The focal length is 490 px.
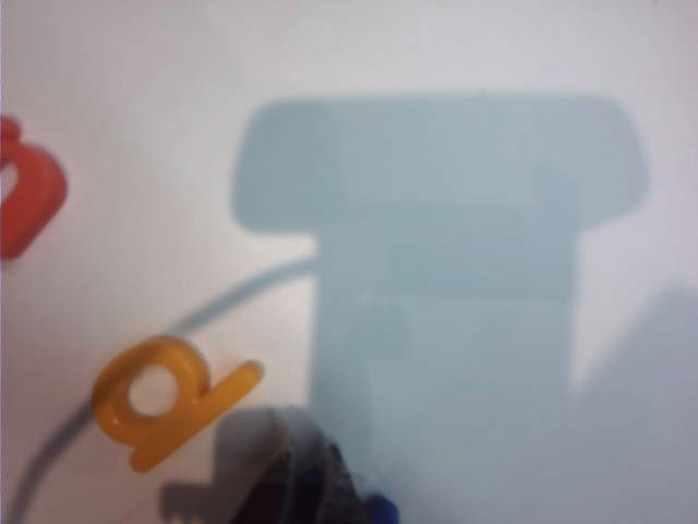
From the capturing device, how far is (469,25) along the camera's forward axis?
9.7cm

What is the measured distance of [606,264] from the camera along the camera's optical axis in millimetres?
99

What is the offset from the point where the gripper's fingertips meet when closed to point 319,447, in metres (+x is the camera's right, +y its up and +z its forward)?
(0.001, -0.002, 0.010)

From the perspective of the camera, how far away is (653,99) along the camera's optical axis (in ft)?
0.316

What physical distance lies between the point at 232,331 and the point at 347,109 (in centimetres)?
5.1

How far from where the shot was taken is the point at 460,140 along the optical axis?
9.9cm

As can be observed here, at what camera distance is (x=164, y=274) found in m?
0.104

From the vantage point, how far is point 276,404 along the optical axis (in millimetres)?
105

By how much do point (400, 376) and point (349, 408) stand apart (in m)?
0.013

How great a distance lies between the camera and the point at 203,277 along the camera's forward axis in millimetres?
104

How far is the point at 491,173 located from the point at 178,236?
2.56 inches

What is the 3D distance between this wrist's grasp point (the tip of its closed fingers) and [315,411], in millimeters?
11

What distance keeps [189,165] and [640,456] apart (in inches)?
4.34

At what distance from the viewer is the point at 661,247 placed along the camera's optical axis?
0.323ft

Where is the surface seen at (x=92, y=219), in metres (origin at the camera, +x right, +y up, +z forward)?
(-0.055, 0.008, 0.104)

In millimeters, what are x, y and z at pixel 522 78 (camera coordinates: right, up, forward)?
(33, 35, 97)

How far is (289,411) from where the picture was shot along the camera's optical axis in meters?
0.105

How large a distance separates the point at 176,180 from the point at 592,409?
0.319 feet

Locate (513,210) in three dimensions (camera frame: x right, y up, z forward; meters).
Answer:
(0.032, 0.010, 0.099)

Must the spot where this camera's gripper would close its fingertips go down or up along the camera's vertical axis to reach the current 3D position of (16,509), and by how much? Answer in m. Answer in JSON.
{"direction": "down", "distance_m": 0.018}

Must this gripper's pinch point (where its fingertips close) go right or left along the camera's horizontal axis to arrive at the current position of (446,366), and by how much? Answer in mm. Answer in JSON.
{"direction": "right", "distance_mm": 28}
